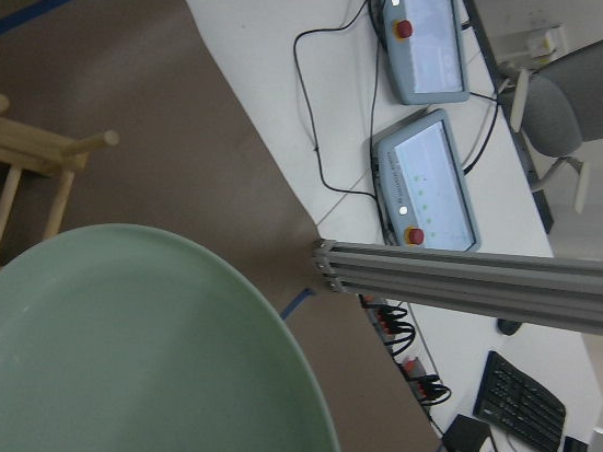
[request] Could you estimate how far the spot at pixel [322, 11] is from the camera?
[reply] around 790 millimetres
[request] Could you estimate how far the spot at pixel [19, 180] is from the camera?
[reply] around 419 millimetres
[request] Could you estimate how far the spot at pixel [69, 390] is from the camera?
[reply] around 215 millimetres
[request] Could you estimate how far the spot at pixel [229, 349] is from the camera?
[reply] around 212 millimetres
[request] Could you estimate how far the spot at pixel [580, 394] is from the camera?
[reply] around 1476 millimetres
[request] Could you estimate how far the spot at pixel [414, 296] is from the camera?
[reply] around 554 millimetres
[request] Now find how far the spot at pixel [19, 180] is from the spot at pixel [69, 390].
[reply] around 267 millimetres
